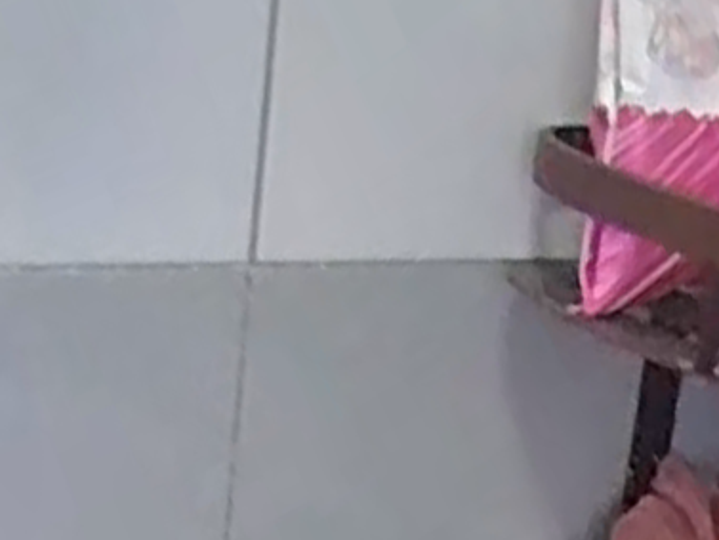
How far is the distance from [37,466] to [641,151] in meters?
0.218

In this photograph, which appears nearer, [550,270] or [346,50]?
[550,270]

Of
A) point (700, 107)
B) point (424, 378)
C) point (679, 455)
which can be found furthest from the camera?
point (679, 455)

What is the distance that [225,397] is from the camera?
1.685ft

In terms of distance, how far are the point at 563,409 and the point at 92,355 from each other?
0.181m

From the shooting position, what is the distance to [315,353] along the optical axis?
0.518 meters

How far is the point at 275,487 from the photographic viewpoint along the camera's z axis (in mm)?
537

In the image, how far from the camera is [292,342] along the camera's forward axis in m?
0.512

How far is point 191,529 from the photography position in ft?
1.738

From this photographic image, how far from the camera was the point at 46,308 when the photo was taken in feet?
1.539

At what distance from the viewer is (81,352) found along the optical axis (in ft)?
1.576

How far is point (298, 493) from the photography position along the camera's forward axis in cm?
54.0

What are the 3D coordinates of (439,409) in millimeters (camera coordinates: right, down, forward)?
(29, 50, 546)

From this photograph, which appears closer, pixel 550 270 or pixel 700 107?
pixel 700 107

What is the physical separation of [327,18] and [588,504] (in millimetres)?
212

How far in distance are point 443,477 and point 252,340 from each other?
10.1 centimetres

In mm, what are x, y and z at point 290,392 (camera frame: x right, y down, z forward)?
(-23, 41, 521)

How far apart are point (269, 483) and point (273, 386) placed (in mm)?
39

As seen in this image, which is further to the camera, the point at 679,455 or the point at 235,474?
the point at 679,455

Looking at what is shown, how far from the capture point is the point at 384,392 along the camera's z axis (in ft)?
1.752

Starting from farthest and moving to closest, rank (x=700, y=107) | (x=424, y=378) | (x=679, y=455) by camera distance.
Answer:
(x=679, y=455), (x=424, y=378), (x=700, y=107)

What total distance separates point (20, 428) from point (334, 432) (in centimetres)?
10.9

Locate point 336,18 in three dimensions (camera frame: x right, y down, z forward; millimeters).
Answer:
(-9, -96, 578)
